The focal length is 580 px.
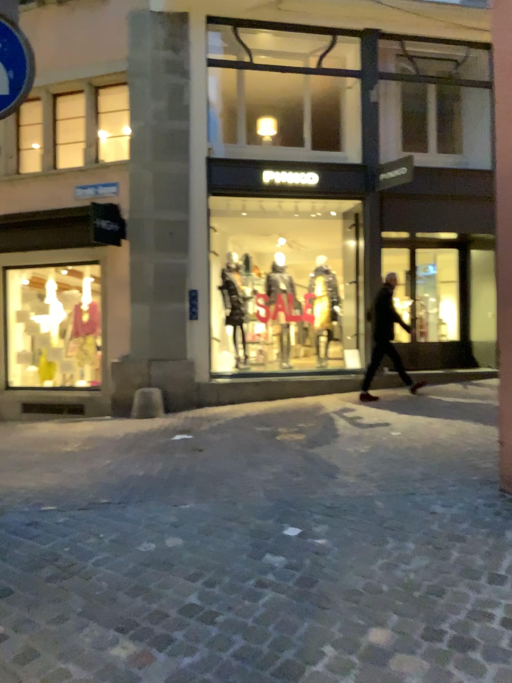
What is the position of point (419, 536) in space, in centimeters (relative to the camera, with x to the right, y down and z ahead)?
(80, 99, 282)

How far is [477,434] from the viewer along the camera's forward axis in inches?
176

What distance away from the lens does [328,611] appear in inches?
85.1

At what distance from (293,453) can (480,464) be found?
1431 millimetres

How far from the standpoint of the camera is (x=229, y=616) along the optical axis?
217cm

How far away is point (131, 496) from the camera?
3705mm

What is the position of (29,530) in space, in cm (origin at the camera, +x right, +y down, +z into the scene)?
(-124, 108, 316)

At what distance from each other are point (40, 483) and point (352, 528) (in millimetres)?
2372

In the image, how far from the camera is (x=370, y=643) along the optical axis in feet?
6.41

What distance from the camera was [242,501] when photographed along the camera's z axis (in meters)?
3.46

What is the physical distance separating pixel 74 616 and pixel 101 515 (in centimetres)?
111

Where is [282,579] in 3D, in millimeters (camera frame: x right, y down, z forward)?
(117, 1031, 2424)

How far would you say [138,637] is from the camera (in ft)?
6.88

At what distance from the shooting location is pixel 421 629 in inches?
79.4

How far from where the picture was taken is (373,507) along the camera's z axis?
10.8 feet
